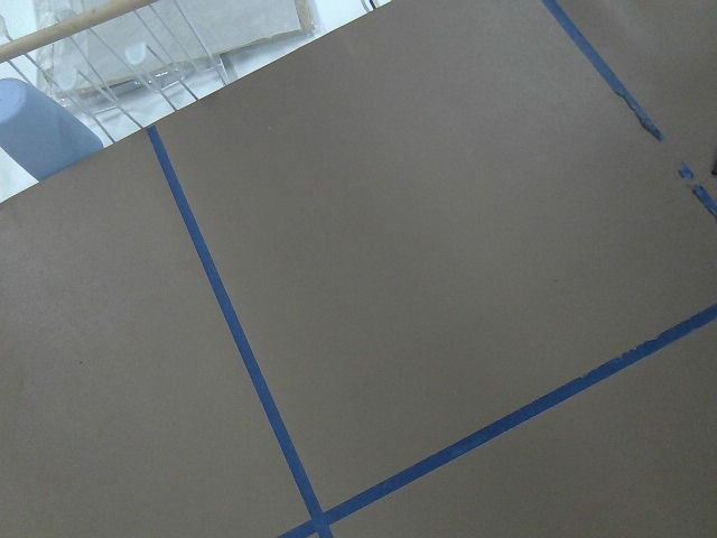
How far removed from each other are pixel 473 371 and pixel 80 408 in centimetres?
33.7

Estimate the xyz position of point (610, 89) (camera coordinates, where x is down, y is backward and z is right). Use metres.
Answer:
(-0.165, -0.469, 0.226)

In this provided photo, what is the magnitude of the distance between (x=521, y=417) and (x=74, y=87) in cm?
58.9

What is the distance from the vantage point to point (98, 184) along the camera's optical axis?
0.508 meters

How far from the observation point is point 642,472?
38.6cm

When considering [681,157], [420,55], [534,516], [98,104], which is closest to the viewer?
[534,516]

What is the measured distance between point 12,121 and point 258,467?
37.5 centimetres

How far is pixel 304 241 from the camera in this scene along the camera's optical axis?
0.467m

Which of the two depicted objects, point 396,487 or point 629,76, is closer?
point 396,487

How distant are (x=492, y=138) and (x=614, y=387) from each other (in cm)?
23.4

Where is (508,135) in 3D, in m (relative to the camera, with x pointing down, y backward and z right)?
(-0.123, -0.469, 0.134)

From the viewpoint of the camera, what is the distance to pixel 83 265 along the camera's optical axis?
1.598ft

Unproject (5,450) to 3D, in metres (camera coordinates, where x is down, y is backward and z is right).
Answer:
(0.154, -0.449, -0.307)

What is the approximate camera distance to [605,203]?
0.442m

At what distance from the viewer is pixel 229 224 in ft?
1.575

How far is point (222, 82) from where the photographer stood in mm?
616

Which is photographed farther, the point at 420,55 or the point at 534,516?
the point at 420,55

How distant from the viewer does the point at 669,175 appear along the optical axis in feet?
1.450

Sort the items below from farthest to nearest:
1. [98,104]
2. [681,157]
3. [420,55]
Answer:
[98,104] → [420,55] → [681,157]

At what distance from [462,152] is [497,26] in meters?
0.138

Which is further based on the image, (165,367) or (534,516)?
(165,367)

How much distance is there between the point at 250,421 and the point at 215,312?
100 mm

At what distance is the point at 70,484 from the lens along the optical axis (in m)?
0.434
